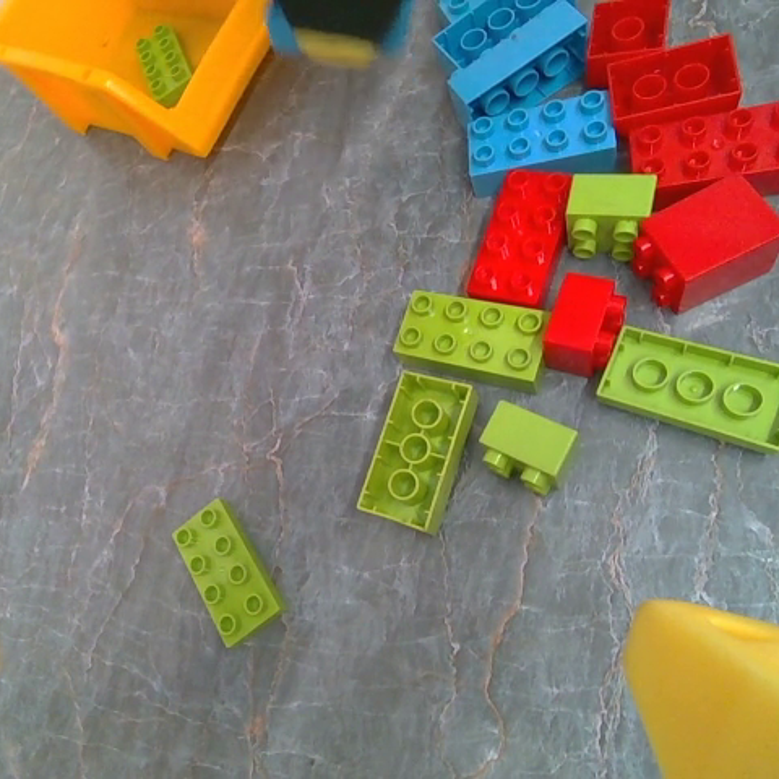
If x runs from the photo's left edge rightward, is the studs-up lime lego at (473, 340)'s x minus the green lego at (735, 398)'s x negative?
yes

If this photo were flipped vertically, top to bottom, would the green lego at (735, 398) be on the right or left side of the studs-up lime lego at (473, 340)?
right

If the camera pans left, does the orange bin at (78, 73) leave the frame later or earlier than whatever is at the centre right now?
later

